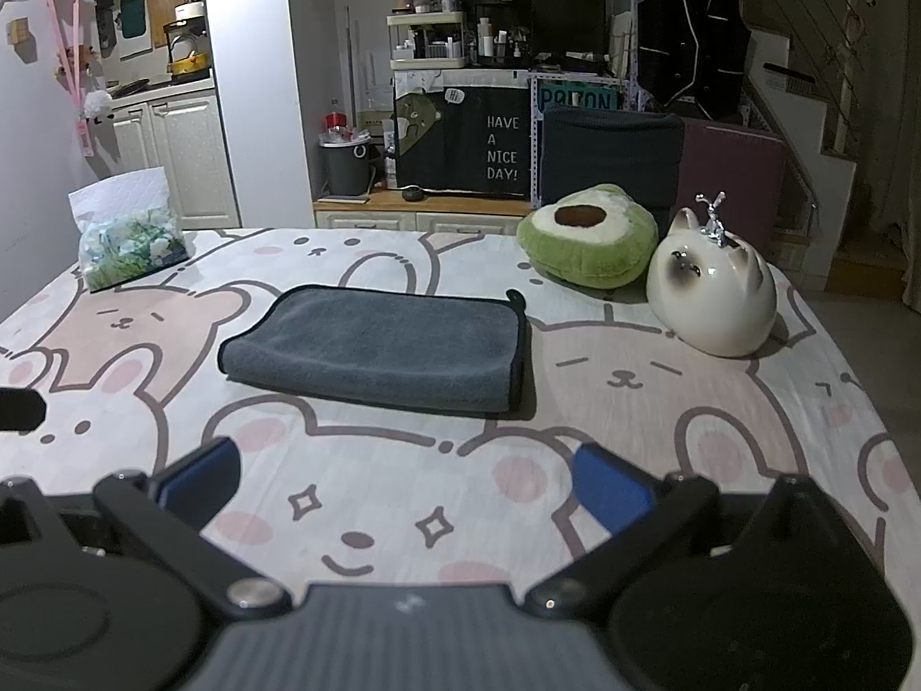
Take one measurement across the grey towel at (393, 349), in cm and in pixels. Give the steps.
Physical span ≈ 30.2 cm
Edges: (222, 345), (523, 353)
Span in the image = sqrt((523 - 222)^2 + (353 - 345)^2) = 301 px
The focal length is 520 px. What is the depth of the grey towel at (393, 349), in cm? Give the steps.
Depth = focal length * physical span / span in the image = 520 * 30.2 / 301 = 52.2 cm
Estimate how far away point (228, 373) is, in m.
0.500
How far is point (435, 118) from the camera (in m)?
2.158
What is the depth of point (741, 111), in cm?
167.5
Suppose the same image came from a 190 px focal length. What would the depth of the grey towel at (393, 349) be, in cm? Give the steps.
Depth = focal length * physical span / span in the image = 190 * 30.2 / 301 = 19.1 cm
